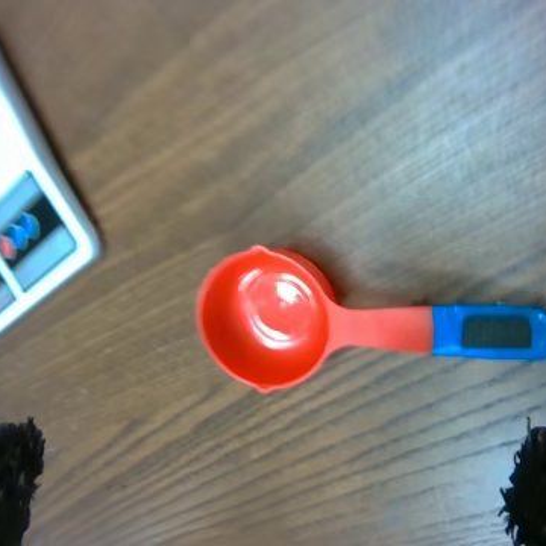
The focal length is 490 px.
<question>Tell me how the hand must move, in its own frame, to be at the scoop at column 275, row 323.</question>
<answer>Left by 0.4 cm; down by 5.2 cm; forward by 13.6 cm.</answer>
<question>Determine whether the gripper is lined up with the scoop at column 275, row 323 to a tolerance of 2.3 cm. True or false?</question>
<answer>False.</answer>
